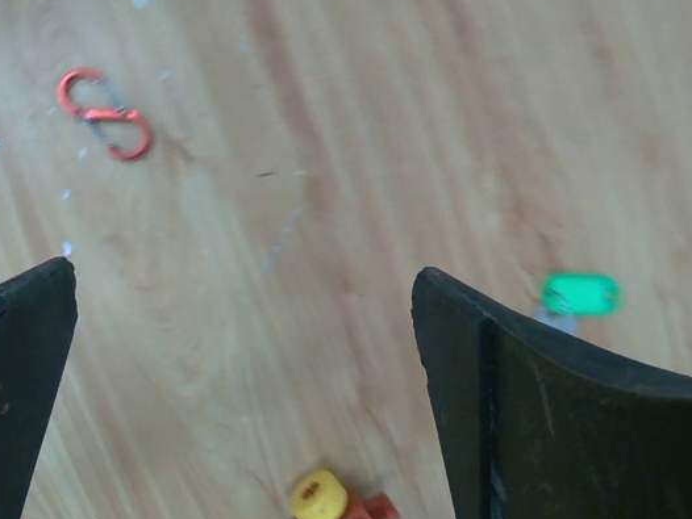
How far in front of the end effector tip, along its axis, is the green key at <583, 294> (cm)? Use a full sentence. For the fingertips to be even with the green key at <583, 294>, the arm must advance 7.8 centimetres.
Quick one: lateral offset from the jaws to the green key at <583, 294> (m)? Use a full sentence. Lining my fingers up with the green key at <583, 294> takes a sideways move of 0.180 metres right.
